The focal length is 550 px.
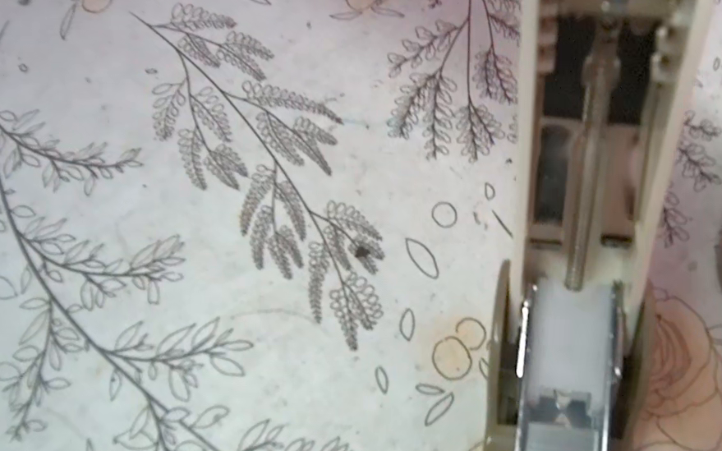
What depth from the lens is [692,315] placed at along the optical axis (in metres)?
0.10

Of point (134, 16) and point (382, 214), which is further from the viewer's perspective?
point (134, 16)

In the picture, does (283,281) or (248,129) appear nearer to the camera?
(283,281)

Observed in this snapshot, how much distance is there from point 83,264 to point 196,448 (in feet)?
0.17

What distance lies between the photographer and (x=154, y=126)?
160 mm

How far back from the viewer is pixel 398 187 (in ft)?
0.44

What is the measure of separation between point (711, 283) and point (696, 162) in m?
0.03

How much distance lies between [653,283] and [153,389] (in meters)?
0.11

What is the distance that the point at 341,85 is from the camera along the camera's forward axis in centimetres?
15.3

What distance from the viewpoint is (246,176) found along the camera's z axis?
0.481 ft

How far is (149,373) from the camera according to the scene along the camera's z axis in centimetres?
12.9

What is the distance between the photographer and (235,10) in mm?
174

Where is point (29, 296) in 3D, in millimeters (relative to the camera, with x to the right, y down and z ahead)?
(-70, 16, 145)

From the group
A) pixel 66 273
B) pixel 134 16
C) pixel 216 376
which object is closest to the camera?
pixel 216 376

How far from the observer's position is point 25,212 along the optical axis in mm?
156

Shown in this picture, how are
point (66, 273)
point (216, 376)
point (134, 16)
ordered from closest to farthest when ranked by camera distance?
point (216, 376) < point (66, 273) < point (134, 16)

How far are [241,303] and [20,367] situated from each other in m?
0.05

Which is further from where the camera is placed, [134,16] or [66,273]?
[134,16]

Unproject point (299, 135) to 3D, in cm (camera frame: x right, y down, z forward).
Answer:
(-1.3, -2.0, 14.9)

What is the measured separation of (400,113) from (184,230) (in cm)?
5.7

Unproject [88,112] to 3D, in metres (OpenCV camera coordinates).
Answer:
(-0.065, -0.025, 0.167)

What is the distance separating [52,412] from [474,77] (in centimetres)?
11.7

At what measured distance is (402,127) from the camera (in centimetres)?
14.3
